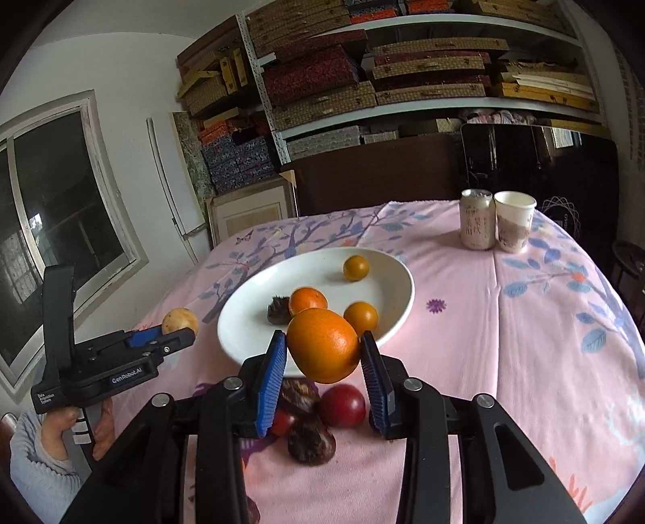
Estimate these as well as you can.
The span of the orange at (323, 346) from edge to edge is 3.4cm.
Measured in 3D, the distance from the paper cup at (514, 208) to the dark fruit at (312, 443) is 37.4cm.
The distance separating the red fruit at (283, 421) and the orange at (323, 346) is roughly 11.7cm.
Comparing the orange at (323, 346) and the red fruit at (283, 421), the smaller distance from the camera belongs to the orange.
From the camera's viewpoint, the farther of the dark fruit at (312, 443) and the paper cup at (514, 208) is the paper cup.
